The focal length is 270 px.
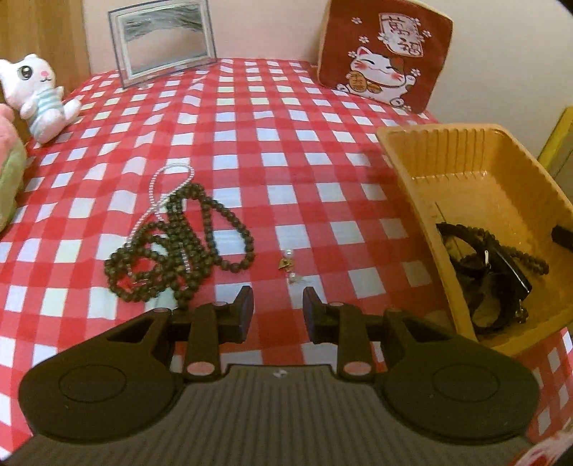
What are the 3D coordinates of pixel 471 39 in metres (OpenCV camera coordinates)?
(0.599, -0.580, 0.506)

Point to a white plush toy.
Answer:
(36, 93)

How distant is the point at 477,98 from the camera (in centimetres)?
67.9

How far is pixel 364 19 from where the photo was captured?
1.155 ft

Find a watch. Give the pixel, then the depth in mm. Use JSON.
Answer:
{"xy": [491, 272], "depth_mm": 177}

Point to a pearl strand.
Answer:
(168, 186)

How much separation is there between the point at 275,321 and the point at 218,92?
1.271 ft

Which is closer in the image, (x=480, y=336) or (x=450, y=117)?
(x=480, y=336)

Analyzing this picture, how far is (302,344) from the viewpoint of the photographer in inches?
6.79

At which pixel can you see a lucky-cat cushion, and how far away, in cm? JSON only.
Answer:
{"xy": [385, 54], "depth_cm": 38.9}

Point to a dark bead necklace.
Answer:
(179, 247)

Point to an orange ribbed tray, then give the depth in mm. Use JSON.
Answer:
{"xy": [476, 179], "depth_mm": 290}

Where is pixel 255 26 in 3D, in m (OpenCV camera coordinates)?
(-0.055, -0.469, 0.496)

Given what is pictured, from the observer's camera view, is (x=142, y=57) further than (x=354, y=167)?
Yes

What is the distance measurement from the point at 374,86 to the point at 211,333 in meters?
0.513

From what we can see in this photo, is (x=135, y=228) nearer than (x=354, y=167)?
Yes

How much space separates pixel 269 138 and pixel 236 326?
0.919 ft

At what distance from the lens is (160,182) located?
261 mm

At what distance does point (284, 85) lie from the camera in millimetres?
453

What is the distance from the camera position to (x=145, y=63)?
402 millimetres

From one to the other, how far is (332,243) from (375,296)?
0.062m

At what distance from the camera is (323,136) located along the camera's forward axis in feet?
1.137

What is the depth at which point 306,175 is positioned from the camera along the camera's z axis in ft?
0.949
